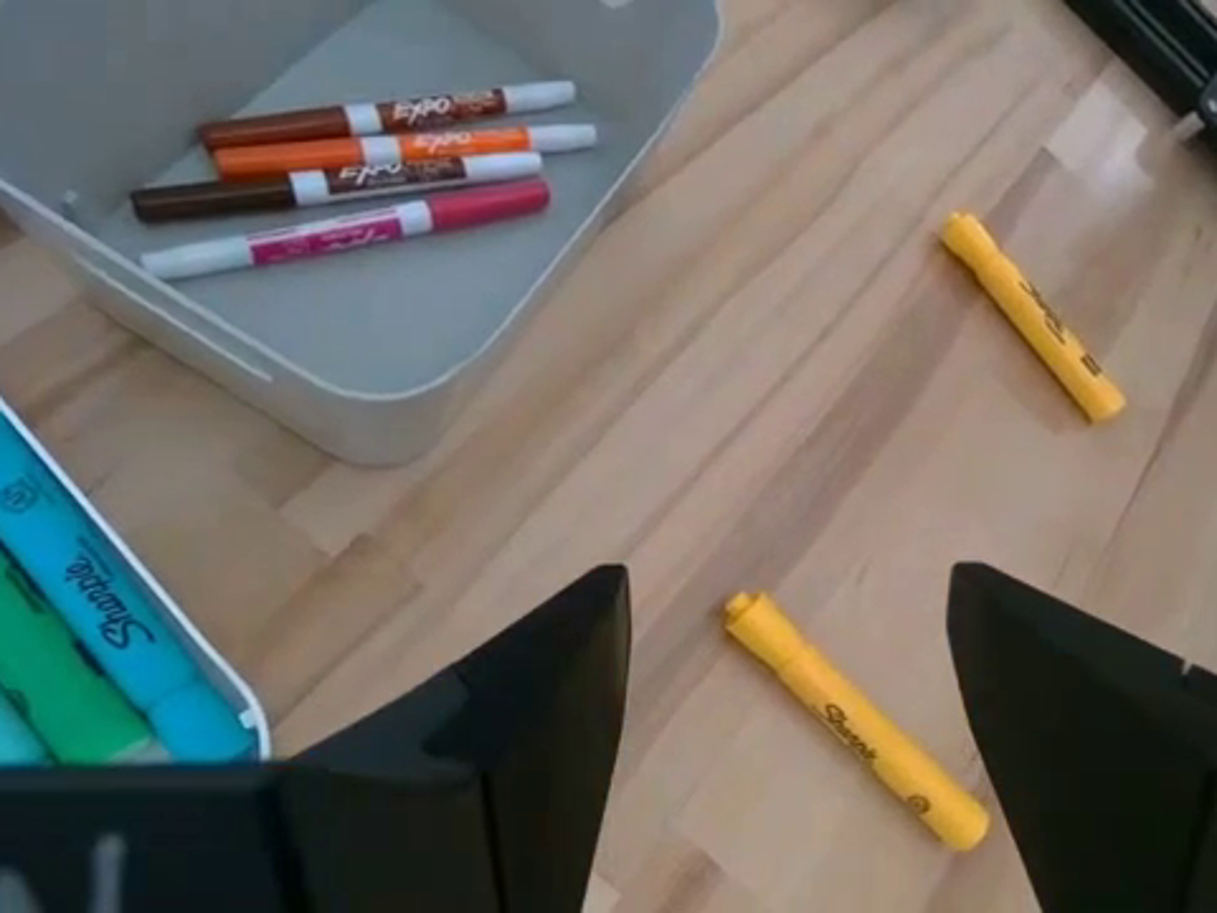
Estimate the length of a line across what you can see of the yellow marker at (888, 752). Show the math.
Real size: about 12.2 cm
Edge pixels: (732, 598), (978, 840)
Size in the image = sqrt((978 - 732)^2 + (840 - 598)^2) = 345 px
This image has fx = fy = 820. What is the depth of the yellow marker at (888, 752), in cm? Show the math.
Distance = focal length * real size / size in the image = 820 * 12.2 / 345 = 29.0 cm
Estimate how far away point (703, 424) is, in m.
0.319
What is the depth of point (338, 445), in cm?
24.9
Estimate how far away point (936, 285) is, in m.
0.388
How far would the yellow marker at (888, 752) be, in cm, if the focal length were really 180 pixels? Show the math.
Distance = focal length * real size / size in the image = 180 * 12.2 / 345 = 6.4 cm
